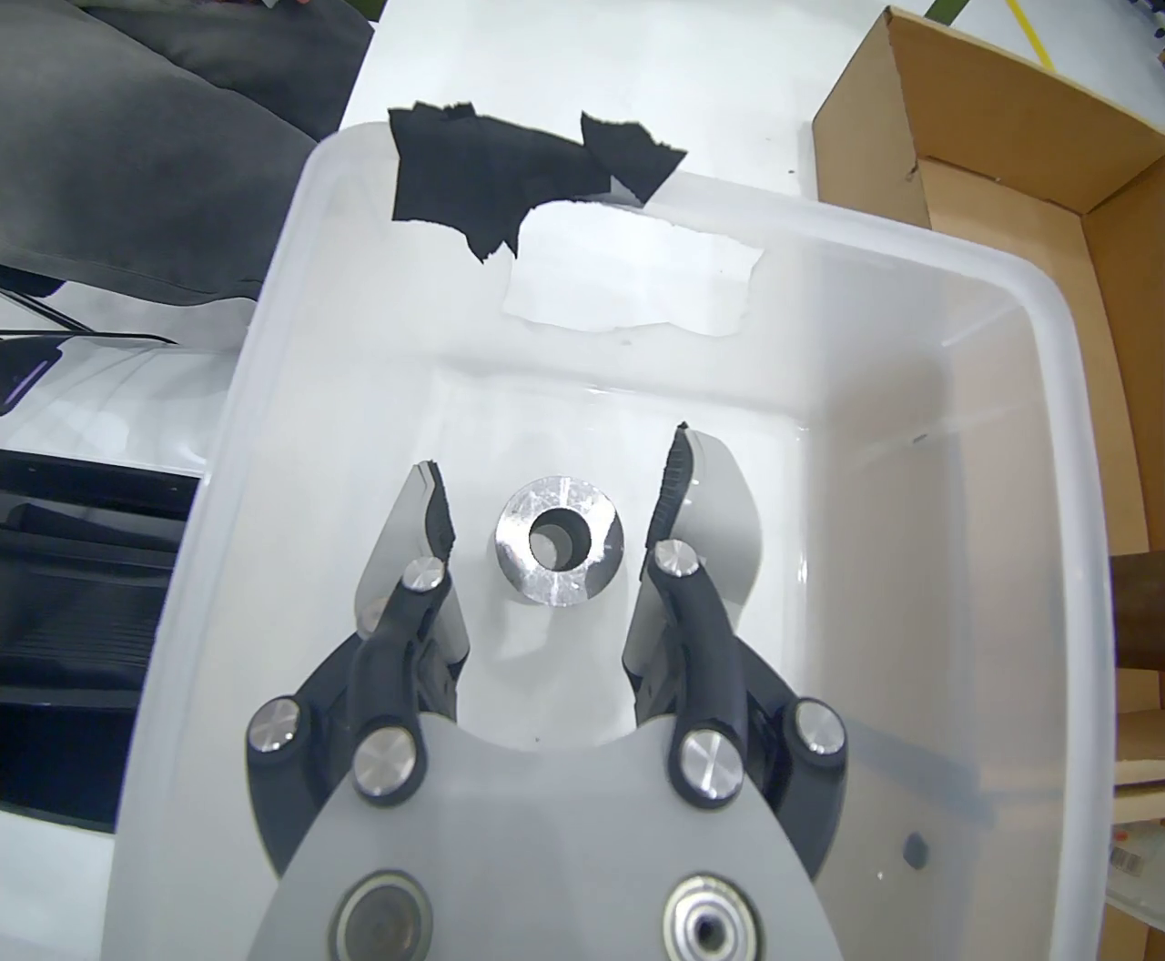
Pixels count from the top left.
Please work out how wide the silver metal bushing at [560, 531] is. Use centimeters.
About 3.7 cm.
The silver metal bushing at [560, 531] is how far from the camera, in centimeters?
About 13.9 cm.
